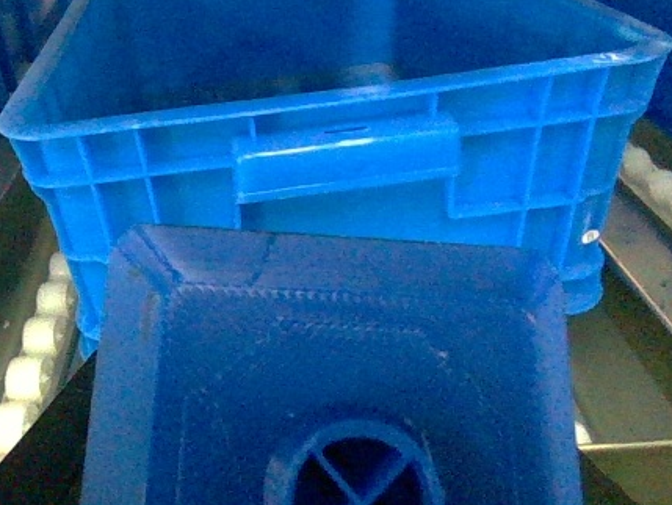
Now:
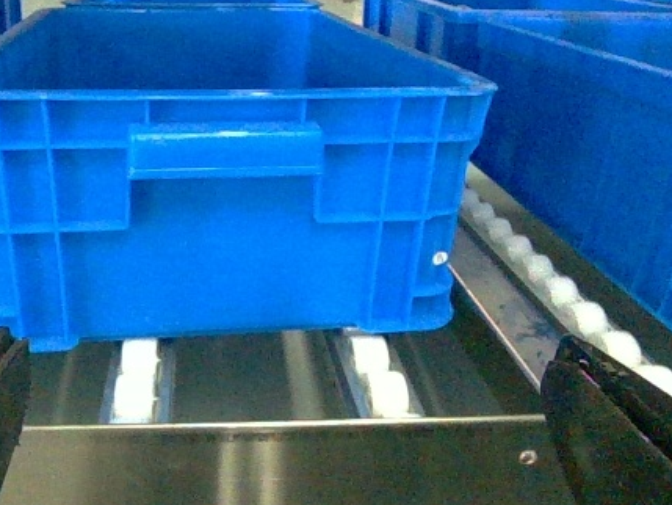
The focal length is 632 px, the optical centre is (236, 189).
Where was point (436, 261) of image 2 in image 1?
[586, 239]
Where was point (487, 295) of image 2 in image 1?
[645, 268]
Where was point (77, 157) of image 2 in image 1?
[177, 180]
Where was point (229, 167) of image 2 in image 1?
[351, 179]
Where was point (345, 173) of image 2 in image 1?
[483, 163]
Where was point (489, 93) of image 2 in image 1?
[663, 55]
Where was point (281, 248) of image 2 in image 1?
hidden
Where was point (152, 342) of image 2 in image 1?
hidden
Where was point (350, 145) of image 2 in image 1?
[488, 132]
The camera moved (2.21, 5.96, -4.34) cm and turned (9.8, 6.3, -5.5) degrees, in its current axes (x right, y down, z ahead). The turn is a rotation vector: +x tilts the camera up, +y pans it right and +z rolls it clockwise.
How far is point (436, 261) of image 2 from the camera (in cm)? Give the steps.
In image 1: (586, 239)
Lens distortion: small
Without the rotation = (586, 239) rotated by (-9.8, -6.3, 5.5) degrees = (498, 375)
Disparity in y = 375 - 261 = 114 px
Pixels from centre = 375 - 189 = 186 px
Depth = (focal length · move down - pixels from centre · move ahead) / disparity = (632 · 5.96 - 186 · (-4.34)) / 114 = (3766.72 - (-807.24)) / 114 = 4573.96 / 114 = 40.1 cm
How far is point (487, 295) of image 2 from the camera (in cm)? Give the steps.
In image 1: (645, 268)
Lens distortion: small
Without the rotation = (645, 268) rotated by (-9.8, -6.3, 5.5) degrees = (553, 408)
Disparity in y = 408 - 295 = 113 px
Pixels from centre = 408 - 189 = 219 px
Depth = (focal length · move down - pixels from centre · move ahead) / disparity = (632 · 5.96 - 219 · (-4.34)) / 113 = (3766.72 - (-950.46)) / 113 = 4717.18 / 113 = 41.7 cm
